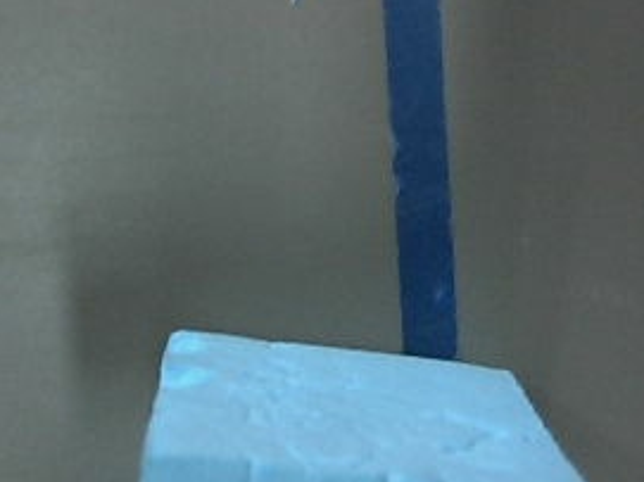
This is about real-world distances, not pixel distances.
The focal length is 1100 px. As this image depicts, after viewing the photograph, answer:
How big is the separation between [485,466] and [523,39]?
77 millimetres

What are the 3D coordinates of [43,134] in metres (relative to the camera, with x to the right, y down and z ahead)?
(-0.048, -0.019, 0.190)

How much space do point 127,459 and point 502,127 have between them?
0.296 feet

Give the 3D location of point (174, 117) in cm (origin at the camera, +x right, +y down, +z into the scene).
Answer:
(-2.6, -2.2, 19.1)

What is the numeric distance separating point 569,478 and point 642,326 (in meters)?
0.059

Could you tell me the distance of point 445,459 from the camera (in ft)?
0.501

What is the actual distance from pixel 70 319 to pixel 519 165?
0.276 feet

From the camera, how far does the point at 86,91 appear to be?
18.9cm

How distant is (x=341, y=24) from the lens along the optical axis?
189 millimetres

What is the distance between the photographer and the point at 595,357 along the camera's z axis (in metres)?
0.202

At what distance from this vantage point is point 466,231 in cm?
19.7

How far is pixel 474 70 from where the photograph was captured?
0.191 m

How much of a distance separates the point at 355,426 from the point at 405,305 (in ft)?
0.135

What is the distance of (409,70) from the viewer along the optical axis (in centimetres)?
19.1

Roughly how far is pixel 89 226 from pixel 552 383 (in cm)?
8.8

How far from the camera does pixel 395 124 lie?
0.192 metres

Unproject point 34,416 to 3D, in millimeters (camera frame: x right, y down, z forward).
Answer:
(-52, 32, 200)

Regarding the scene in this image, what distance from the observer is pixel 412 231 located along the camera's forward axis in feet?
0.644
